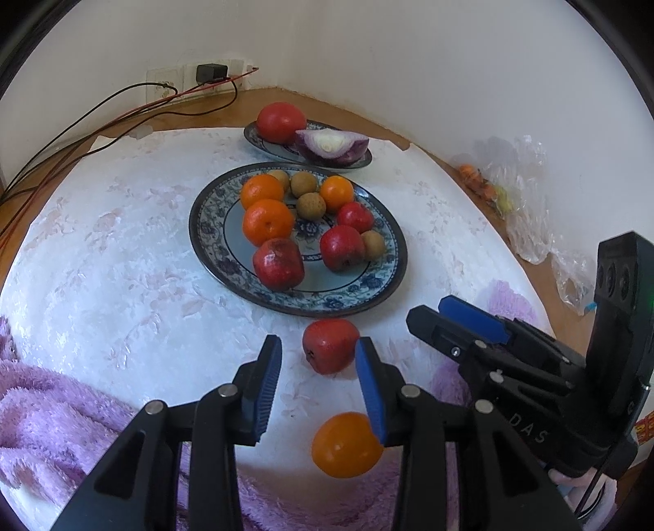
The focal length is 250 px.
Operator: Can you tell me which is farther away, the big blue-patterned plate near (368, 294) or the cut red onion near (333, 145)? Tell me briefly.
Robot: The cut red onion is deeper.
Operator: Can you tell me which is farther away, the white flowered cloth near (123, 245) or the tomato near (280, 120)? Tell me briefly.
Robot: The tomato is deeper.
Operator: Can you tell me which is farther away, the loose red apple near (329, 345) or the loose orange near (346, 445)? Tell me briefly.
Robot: The loose red apple is deeper.
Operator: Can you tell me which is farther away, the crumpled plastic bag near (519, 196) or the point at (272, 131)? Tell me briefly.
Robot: The crumpled plastic bag near (519, 196) is deeper.
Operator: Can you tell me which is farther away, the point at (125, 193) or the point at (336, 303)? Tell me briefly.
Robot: The point at (125, 193) is deeper.
